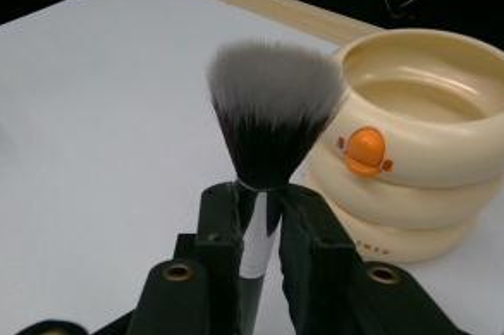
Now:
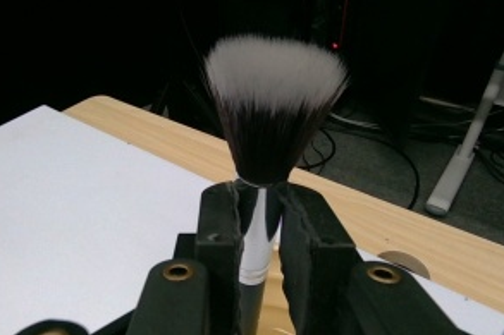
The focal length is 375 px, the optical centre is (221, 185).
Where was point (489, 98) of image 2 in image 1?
out of view
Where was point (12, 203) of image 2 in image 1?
[116, 47]
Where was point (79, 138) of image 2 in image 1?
out of view
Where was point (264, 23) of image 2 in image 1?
out of view
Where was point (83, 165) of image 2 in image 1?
[183, 20]
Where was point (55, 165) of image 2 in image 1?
[155, 19]
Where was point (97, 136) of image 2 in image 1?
out of view
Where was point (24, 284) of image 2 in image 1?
[134, 108]
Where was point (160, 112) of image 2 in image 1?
hidden
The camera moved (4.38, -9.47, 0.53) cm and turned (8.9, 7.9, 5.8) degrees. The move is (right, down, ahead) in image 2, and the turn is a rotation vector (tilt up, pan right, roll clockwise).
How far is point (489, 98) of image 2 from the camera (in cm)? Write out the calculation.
In image 1: out of view, so can't triangulate
Estimated depth: about 125.0 cm
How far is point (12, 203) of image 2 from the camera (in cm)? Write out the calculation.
In image 1: (116, 47)
Lens distortion: small
With the camera's turn undone = (116, 47) rotated by (-8.9, -7.9, -5.8) degrees = (53, 119)
Disparity in y = 119 - 203 = -84 px
Pixels from centre = 119 - 185 = -66 px
Depth = (focal length * move down - pixels from centre * move ahead) / disparity = (375 * (-9.47) - (-66) * 0.53) / (-84) = (-3551.25 - (-34.98)) / (-84) = -3516.27 / (-84) = 41.9 cm
